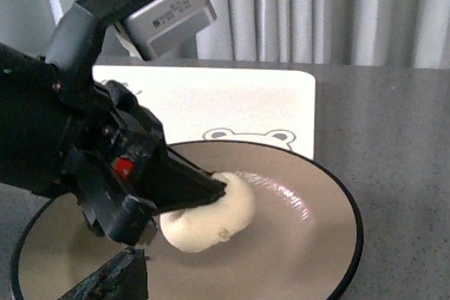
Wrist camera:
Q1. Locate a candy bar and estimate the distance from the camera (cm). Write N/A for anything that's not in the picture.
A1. N/A

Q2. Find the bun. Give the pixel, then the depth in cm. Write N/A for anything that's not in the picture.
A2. [213, 216], 30.0 cm

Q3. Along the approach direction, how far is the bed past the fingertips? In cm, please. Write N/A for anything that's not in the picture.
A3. N/A

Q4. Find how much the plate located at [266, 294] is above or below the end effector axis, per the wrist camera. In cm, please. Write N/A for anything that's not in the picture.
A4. 14.9 cm down

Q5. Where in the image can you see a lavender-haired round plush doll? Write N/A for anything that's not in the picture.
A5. N/A

